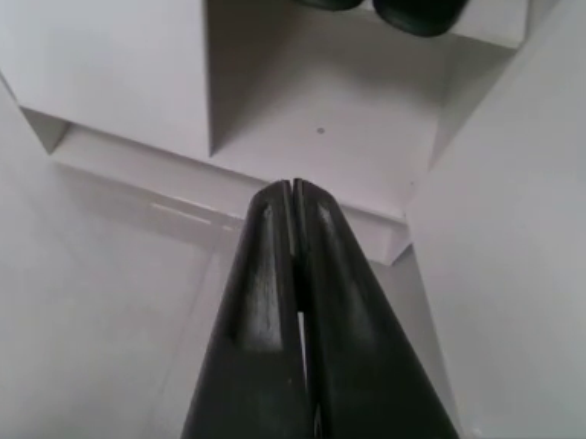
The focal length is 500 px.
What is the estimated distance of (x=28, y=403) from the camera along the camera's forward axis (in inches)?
27.80

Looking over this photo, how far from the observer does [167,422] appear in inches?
27.85

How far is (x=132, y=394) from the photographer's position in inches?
28.37

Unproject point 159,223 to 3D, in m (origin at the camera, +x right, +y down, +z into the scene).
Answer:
(-0.225, 0.006, 0.820)

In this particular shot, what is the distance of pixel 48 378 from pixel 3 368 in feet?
0.239

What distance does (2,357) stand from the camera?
73.1 centimetres

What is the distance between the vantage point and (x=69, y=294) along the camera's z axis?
0.781 meters

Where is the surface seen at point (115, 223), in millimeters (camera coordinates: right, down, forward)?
(-305, 6, 832)

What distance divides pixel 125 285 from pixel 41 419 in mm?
230

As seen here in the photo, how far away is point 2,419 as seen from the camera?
2.277 feet

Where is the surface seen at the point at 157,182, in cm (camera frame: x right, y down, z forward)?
(-23.5, -6.5, 85.1)

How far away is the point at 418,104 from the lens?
2.305 ft

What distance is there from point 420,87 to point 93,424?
26.42 inches

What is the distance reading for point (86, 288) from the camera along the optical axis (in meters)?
0.787

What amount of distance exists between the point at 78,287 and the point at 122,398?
0.196 metres

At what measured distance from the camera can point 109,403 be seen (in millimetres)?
714
